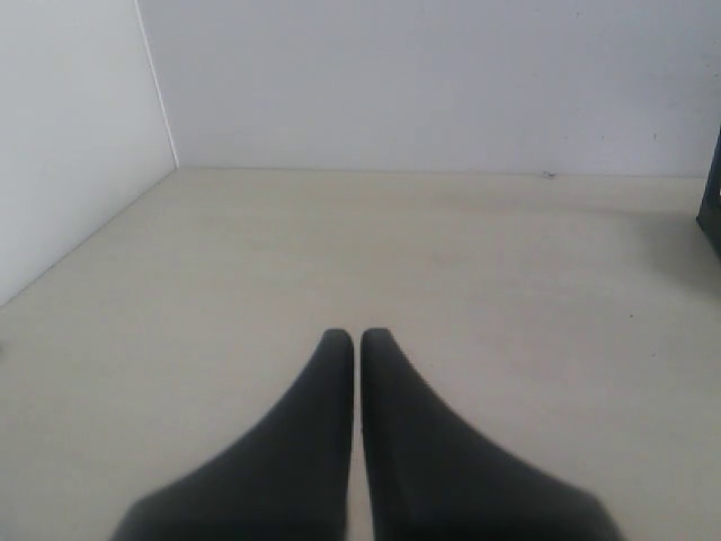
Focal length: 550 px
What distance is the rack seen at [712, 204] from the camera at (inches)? Its depth is about 20.3in.
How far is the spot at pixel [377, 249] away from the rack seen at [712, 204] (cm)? 31.2cm or so.
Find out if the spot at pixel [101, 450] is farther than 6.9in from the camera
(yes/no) yes
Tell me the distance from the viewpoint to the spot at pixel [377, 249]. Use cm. Roughly 55.5cm from the viewpoint.
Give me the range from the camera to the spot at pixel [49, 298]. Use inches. 21.2in, roughly.
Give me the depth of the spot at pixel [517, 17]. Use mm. 602mm from the camera.
